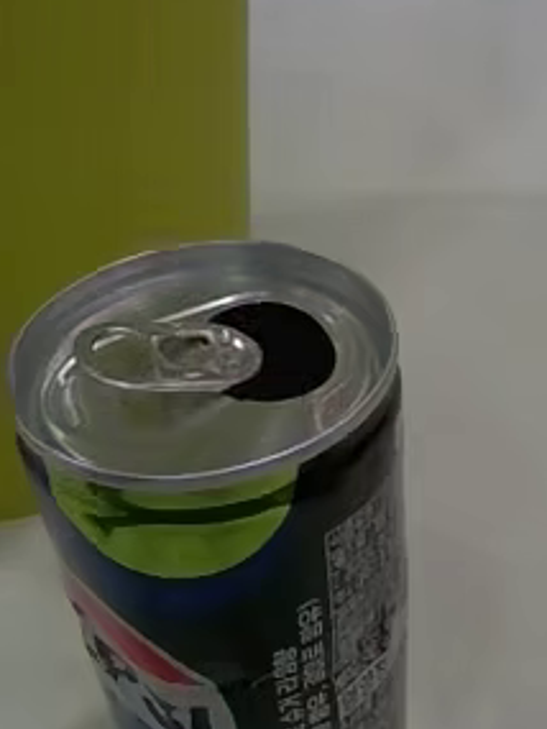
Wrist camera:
Q: Which is farther away in this picture, the spot at pixel x=34, y=218 or the spot at pixel x=187, y=597?
A: the spot at pixel x=34, y=218
Q: Which is farther away in this picture, the spot at pixel x=164, y=188 or the spot at pixel x=428, y=436?
A: the spot at pixel x=428, y=436
Q: Which is farther away in this picture, the spot at pixel x=210, y=592 or the spot at pixel x=269, y=95?
A: the spot at pixel x=269, y=95
Q: I want to know how far the spot at pixel x=486, y=54 is from the camera. I need it in centimetres. Roughly is fine. Don't use digits.
A: forty-eight centimetres
Q: The spot at pixel x=210, y=592 is how far from the spot at pixel x=428, y=436 in centimetres? Roughly is fine. Don't use digits.
A: fifteen centimetres
Q: From the spot at pixel x=486, y=54, how far is the spot at pixel x=187, y=597 in centimetres? Roughly is fine. Don't use digits.
A: forty-one centimetres
